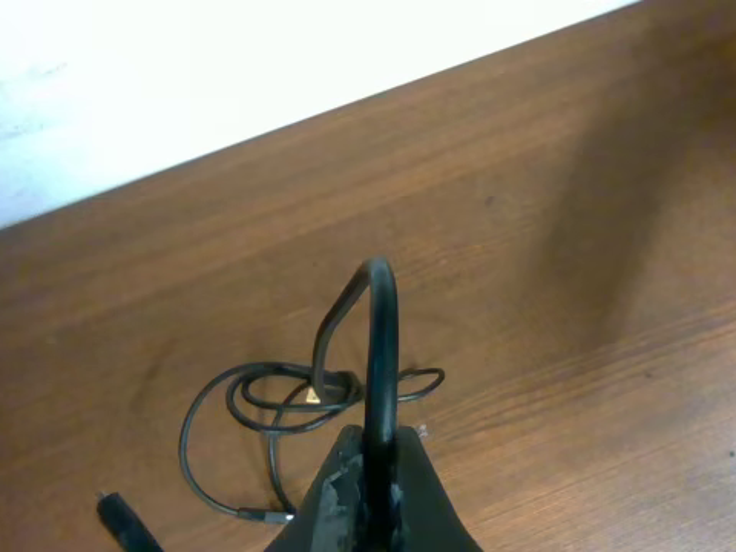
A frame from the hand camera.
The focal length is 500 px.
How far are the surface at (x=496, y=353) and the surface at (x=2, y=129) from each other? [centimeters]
53.1 cm
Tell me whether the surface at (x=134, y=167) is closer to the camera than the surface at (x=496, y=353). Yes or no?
No
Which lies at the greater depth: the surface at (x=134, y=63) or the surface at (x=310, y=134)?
The surface at (x=310, y=134)
